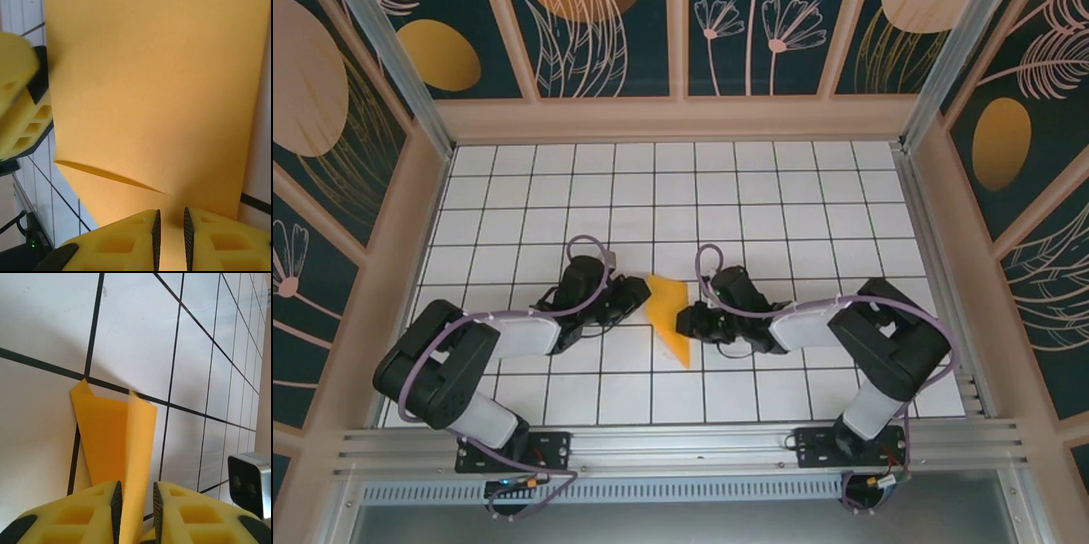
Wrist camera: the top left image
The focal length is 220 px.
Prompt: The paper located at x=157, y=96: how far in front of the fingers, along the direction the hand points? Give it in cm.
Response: 2.8 centimetres

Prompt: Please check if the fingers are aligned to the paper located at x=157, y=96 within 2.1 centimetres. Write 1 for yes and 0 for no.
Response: 0

